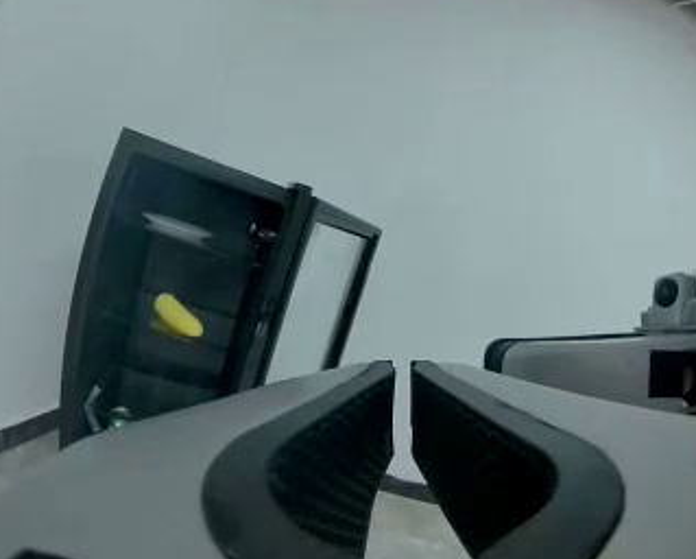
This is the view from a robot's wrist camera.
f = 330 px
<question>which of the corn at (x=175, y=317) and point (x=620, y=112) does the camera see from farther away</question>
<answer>point (x=620, y=112)</answer>
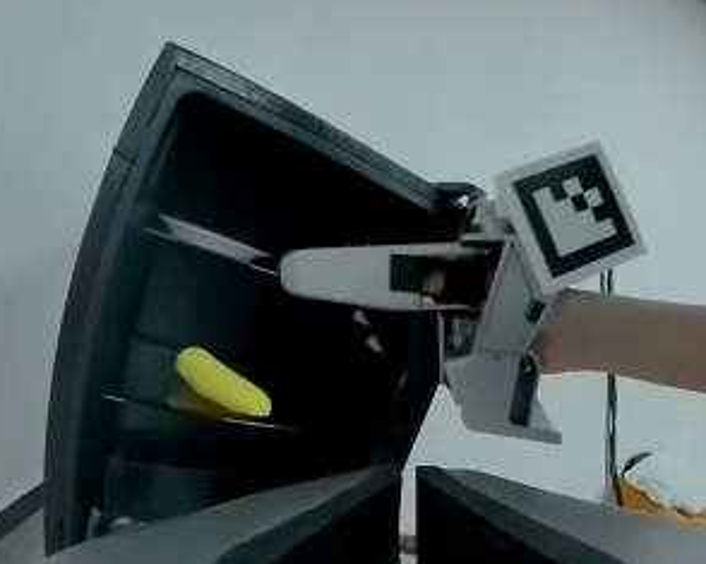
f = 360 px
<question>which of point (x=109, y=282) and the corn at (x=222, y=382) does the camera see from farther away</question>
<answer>the corn at (x=222, y=382)</answer>
